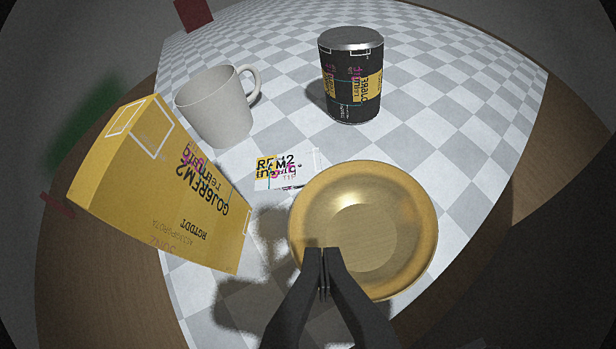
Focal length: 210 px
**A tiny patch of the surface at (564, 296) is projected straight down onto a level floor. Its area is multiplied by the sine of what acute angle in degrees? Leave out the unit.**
0

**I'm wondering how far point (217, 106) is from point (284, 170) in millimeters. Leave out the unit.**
109

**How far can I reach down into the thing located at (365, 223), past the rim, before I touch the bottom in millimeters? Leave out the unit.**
35

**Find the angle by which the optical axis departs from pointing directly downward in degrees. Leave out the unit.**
34

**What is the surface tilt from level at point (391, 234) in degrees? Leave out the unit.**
0

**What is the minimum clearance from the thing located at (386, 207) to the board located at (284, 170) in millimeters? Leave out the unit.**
15

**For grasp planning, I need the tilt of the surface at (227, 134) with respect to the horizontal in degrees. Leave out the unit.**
84

